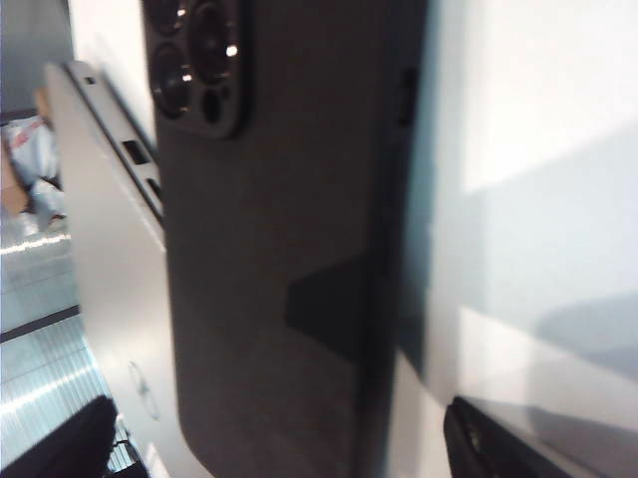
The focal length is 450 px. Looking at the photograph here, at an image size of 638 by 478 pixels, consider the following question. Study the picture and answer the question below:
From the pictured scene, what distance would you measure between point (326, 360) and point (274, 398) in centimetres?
2.7

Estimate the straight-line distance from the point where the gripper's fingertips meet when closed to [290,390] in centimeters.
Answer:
2.1

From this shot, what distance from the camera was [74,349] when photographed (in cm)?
207.7

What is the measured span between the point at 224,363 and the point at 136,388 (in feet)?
0.653

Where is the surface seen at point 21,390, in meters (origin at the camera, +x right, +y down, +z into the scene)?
(-1.320, 0.668, 1.973)

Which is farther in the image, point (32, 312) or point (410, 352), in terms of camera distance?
point (32, 312)

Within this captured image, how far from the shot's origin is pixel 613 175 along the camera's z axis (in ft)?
0.207

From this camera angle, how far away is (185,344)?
0.495 ft

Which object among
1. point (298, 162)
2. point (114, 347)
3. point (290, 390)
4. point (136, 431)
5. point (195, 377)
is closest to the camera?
point (298, 162)

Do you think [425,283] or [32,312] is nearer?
[425,283]

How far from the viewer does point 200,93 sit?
0.108m

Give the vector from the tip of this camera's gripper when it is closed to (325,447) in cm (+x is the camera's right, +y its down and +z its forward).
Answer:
(0.9, 1.4, 1.6)

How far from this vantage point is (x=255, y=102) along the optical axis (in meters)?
0.098

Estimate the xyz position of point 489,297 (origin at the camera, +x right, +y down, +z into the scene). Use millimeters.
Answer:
(31, 11, 85)

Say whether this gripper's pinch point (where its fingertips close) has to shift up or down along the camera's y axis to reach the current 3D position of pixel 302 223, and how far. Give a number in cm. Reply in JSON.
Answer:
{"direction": "up", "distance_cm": 4.0}

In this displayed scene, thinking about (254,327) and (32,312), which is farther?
(32,312)

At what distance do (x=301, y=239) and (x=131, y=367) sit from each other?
0.777ft

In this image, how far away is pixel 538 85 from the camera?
2.65 inches

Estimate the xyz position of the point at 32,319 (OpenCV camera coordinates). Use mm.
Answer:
(-1283, 359, 1997)

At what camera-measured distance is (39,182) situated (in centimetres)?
136.5

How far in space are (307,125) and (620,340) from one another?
0.065 metres

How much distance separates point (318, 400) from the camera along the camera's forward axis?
110 mm

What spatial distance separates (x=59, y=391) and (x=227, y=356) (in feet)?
7.644

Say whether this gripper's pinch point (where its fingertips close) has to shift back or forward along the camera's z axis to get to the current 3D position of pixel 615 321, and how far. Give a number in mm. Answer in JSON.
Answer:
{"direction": "back", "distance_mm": 27}

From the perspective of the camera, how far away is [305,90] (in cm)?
8.8

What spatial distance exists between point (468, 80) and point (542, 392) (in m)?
0.057

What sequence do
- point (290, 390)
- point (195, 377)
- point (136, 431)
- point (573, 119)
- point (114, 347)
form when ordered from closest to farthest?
point (573, 119) < point (290, 390) < point (195, 377) < point (114, 347) < point (136, 431)
